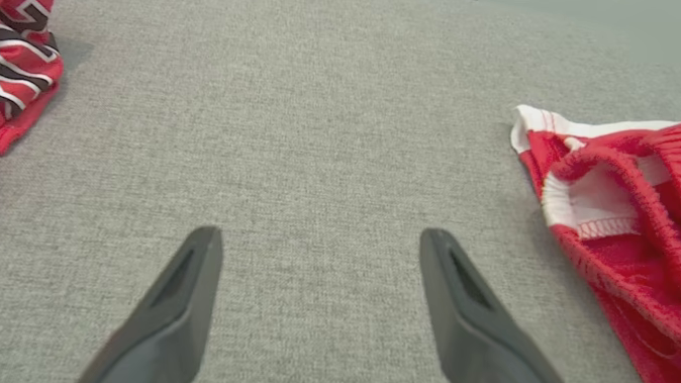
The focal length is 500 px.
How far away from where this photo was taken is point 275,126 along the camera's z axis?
216 mm

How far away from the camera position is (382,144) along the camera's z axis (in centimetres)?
22.1

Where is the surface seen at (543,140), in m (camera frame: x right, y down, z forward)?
(0.091, -0.022, 0.229)

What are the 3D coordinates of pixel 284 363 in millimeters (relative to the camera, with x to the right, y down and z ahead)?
(-17, 51, 144)

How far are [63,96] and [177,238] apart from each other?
0.095 m

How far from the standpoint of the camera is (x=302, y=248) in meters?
0.173

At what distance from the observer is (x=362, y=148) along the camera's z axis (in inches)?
8.54

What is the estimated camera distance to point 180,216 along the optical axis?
173mm

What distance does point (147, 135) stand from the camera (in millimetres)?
198

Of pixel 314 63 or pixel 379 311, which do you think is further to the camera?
pixel 314 63

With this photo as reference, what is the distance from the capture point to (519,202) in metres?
0.211

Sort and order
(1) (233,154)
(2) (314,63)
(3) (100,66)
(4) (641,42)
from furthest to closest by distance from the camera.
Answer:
(4) (641,42)
(2) (314,63)
(3) (100,66)
(1) (233,154)

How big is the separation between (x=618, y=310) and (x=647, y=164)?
0.059 metres

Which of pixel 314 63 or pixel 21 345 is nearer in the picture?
pixel 21 345

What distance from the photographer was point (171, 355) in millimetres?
75

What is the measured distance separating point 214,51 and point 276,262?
135 mm

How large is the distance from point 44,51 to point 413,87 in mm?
172

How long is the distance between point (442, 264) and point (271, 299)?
0.078 metres

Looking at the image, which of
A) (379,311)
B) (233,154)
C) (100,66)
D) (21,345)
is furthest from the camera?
(100,66)

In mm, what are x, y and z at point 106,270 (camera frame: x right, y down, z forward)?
(-75, 25, 153)

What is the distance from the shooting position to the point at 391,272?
173 mm

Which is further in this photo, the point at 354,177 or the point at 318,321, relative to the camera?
the point at 354,177

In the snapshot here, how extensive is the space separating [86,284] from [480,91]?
21.2 cm
